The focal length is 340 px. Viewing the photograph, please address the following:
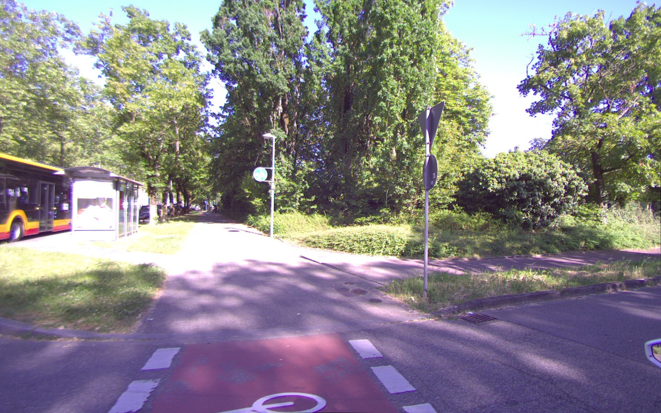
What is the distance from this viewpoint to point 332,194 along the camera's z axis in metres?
21.3

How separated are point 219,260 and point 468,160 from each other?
11682mm

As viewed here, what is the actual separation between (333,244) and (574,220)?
11057mm

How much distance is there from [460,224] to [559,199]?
459cm

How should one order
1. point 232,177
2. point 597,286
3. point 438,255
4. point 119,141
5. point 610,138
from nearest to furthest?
point 597,286, point 438,255, point 610,138, point 119,141, point 232,177

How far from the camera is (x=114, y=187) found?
13.2m

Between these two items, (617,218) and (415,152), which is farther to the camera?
(617,218)

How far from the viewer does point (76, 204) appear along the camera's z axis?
12.7 meters

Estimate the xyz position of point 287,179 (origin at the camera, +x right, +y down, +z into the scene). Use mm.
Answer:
(-2942, -1846, 21923)

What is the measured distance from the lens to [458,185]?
49.5 ft

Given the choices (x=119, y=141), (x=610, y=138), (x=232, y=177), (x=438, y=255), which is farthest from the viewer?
(x=232, y=177)

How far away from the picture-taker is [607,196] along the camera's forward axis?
17.0 m

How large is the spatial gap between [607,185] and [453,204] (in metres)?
9.93

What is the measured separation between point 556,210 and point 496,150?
344 centimetres

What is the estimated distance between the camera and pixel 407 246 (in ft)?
34.8

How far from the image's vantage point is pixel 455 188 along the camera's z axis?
14.9 metres

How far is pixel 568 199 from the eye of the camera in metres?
14.0

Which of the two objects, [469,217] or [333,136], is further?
[333,136]

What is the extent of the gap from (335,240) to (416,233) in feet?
8.85

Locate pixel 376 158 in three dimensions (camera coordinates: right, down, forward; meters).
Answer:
(1.77, -2.00, 13.90)

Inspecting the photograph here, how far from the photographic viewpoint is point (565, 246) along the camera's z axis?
12678 mm

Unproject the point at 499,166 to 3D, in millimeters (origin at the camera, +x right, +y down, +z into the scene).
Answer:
(6518, -1627, 13317)

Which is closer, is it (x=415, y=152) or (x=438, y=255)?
(x=438, y=255)
